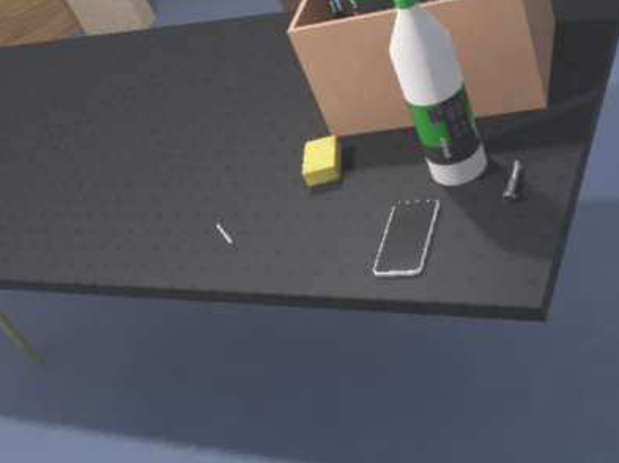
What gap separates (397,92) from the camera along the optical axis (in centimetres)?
146.4

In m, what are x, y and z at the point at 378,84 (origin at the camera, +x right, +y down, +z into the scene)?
(0.116, -0.246, 1.462)

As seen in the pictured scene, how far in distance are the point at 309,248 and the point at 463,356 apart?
72.7cm

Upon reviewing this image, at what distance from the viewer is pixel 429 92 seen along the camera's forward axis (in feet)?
4.071

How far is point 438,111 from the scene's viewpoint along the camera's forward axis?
49.64 inches

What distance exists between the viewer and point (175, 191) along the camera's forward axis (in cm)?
162.2

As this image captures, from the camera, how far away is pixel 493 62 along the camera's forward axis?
1376mm

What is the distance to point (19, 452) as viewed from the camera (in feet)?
7.368

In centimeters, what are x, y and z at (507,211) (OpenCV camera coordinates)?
(28.9, -2.9, 126.5)

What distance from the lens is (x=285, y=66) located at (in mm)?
1820

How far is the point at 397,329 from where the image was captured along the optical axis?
6.835ft

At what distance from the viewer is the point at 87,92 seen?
2069 millimetres

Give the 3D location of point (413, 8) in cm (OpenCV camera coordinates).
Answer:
(14.2, -30.3, 119.0)

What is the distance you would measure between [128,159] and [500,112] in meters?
0.754
